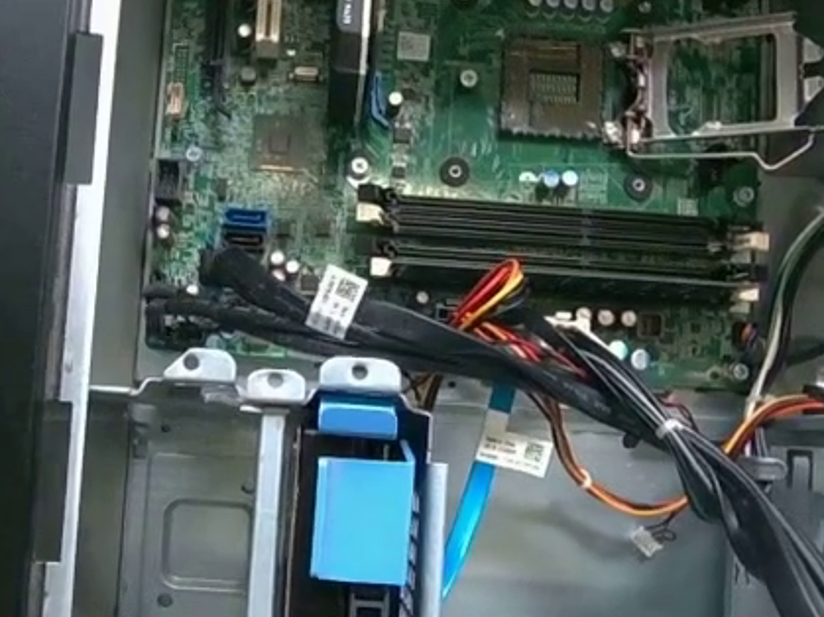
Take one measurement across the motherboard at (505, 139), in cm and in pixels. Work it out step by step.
True size ≈ 22.7 cm
Edge pixels: (158, 134), (732, 143)
Size in the image = sqrt((732 - 158)^2 + (143 - 134)^2) = 574 px
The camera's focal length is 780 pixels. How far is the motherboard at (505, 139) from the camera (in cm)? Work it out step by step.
Depth = focal length * true size / size in the image = 780 * 22.7 / 574 = 30.8 cm
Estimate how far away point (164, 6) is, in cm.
31.7
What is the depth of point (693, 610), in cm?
32.1
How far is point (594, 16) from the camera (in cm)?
31.8
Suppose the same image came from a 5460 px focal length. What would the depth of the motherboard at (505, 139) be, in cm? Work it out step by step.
Depth = focal length * true size / size in the image = 5460 * 22.7 / 574 = 215.9 cm
